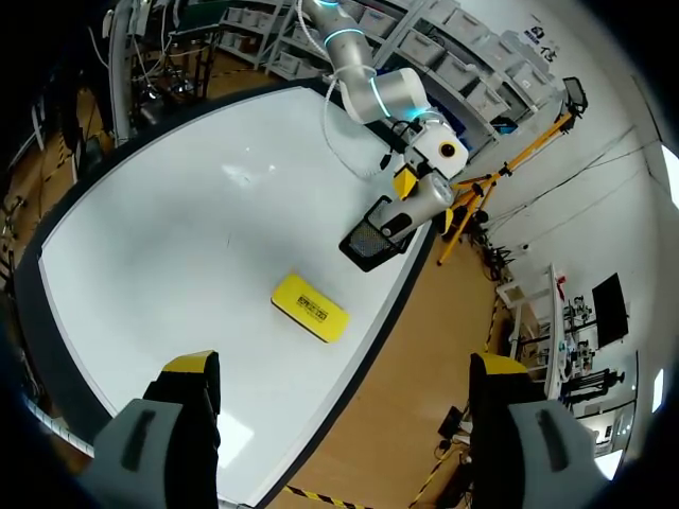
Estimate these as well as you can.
(1) What's the depth of the eraser at (310, 308) in this frame?
[a] 21.2 centimetres [b] 41.8 centimetres [c] 58.7 centimetres [d] 29.8 centimetres
Solution: [d]
(2) When you look at this picture and think about how far things are from the camera, which would you say is nearer, the spot at (219, 330) or the black holder at (372, 239)?
[a] the black holder at (372, 239) [b] the spot at (219, 330)
Solution: [b]
(3) Depth of the spot at (370, 376) from the viewer?
[a] 63.2 centimetres [b] 35.9 centimetres [c] 111.3 centimetres [d] 196.1 centimetres
Solution: [c]
(4) Which is farther away in this picture, the spot at (507, 246) or the spot at (420, 251)?
[a] the spot at (420, 251) [b] the spot at (507, 246)
Solution: [b]
(5) Is the spot at (305, 216) at less than 20 centimetres from the camera?
[a] No [b] Yes
Solution: [a]
(6) hey which is further back, the spot at (517, 208) or the spot at (437, 408)
[a] the spot at (517, 208) [b] the spot at (437, 408)
Solution: [a]
